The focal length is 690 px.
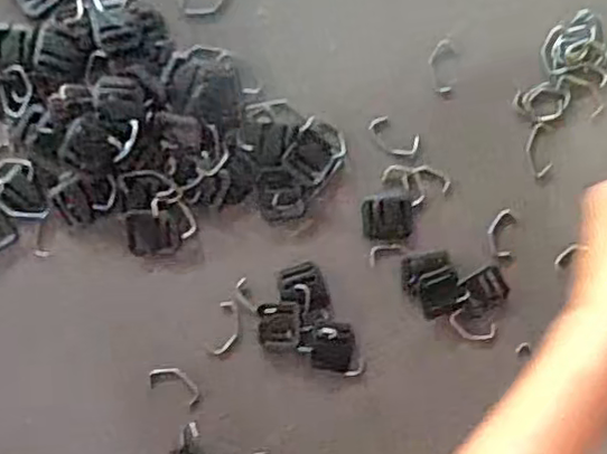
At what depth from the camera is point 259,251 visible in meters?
0.492

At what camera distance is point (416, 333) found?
1.583ft

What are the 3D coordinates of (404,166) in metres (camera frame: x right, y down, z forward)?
(0.074, -0.041, 0.487)

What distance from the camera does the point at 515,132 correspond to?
483 mm

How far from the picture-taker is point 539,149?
482 mm

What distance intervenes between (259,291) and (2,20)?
242 millimetres

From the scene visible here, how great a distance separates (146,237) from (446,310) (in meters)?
0.211

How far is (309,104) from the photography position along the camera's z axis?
495 mm

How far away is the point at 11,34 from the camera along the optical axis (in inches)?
20.02

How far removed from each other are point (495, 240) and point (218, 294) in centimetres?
19.8

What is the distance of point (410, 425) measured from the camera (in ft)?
1.580

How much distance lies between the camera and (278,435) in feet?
1.613

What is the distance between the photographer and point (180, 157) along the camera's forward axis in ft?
1.606

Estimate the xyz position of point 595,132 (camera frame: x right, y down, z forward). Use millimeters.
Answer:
(210, -68, 479)

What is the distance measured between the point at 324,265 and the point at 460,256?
3.81 inches

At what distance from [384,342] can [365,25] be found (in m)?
0.222

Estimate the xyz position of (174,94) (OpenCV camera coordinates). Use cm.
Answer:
(-8.0, -8.5, 49.0)

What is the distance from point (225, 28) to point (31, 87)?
13.1 cm
